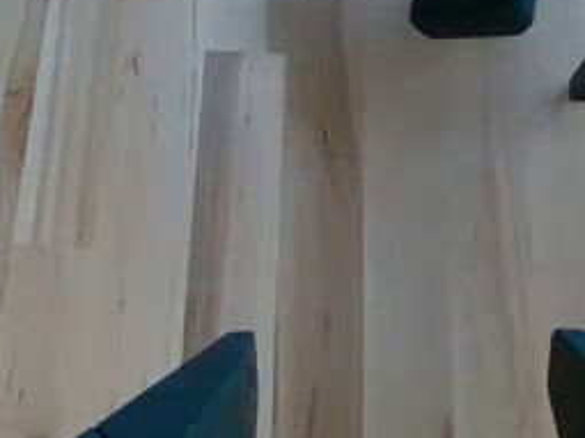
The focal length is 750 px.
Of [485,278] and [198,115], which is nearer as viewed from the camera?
[485,278]

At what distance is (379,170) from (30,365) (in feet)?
0.64

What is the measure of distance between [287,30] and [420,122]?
0.09 meters

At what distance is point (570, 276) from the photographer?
37.2cm

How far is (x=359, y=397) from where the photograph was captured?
0.35 meters

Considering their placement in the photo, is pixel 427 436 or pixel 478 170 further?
pixel 478 170

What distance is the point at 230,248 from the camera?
376 millimetres

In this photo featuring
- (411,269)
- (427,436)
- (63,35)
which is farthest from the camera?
(63,35)

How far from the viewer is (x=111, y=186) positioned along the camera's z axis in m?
0.39

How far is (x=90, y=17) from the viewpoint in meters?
0.42

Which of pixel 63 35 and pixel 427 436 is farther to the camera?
pixel 63 35

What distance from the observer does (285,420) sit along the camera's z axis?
0.35 m

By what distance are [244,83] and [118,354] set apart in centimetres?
15.5

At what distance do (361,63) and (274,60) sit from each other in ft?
0.16

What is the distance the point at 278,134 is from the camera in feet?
1.30

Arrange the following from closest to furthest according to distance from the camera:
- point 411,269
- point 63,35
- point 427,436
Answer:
point 427,436
point 411,269
point 63,35

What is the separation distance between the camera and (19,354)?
1.178ft

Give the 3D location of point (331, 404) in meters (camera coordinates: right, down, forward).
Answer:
(0.019, 0.089, 0.352)

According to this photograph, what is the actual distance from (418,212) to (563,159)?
0.09 metres

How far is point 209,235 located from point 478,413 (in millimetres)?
159

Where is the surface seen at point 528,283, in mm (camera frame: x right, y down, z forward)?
(121, 33, 371)

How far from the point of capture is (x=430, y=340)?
36.1 centimetres

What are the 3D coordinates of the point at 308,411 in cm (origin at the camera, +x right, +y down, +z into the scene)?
(0.8, 9.1, 35.1)
